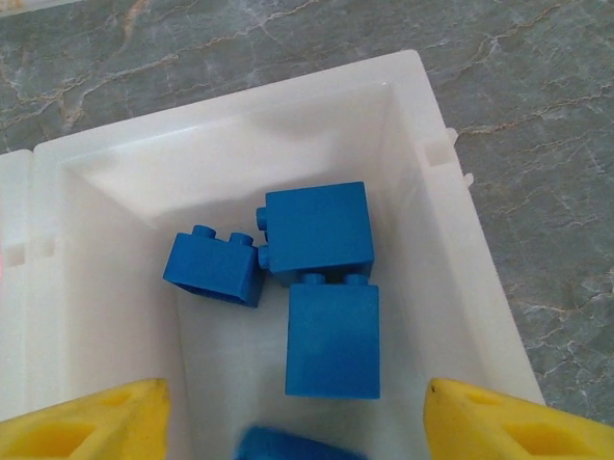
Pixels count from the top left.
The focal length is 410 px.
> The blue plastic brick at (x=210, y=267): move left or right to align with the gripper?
Right
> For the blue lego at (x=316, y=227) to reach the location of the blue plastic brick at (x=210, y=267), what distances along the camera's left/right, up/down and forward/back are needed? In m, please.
Left: 0.040 meters, down: 0.015 meters and forward: 0.003 meters
